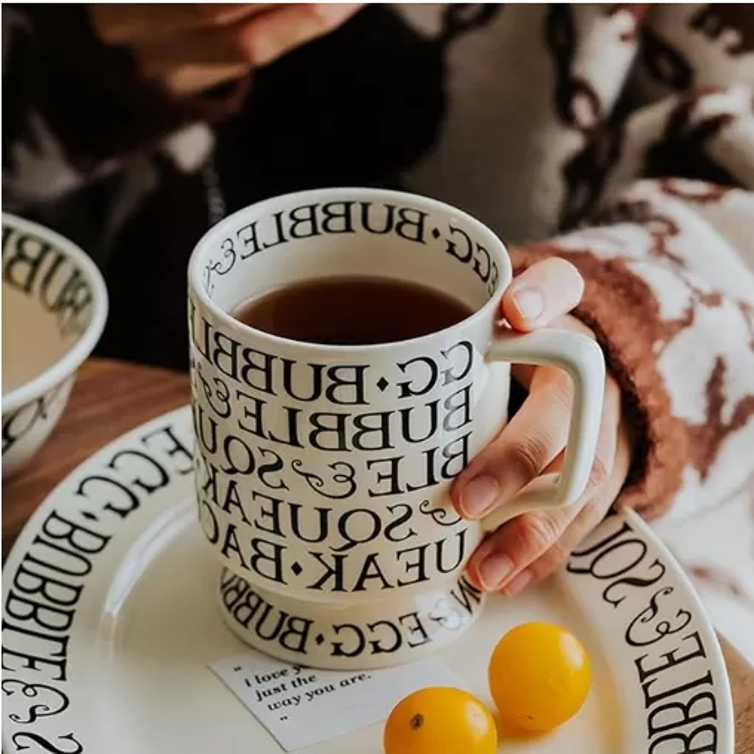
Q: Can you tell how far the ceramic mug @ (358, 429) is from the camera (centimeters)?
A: Approximately 46 cm
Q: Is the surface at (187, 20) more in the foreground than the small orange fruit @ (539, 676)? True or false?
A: False
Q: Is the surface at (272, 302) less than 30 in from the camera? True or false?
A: True
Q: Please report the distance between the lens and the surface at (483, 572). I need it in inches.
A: Approximately 20 in
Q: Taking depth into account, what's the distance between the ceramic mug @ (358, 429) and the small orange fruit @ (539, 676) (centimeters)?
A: Approximately 8 cm
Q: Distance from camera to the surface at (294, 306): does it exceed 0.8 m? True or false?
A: False
